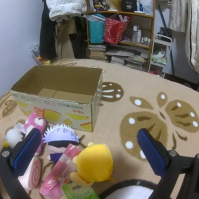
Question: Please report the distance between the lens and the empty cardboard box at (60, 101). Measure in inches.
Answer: 9.0

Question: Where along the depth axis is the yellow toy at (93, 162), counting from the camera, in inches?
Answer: 7.3

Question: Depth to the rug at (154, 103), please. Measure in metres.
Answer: 0.380

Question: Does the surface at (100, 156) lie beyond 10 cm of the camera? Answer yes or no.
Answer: Yes

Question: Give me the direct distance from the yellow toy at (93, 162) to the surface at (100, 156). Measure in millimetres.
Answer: 19

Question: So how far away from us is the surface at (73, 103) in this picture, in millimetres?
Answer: 226

